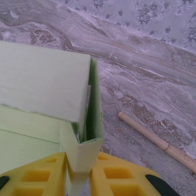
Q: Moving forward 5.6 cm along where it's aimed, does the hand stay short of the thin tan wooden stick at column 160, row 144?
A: Yep
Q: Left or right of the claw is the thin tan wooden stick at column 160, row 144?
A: That's right.
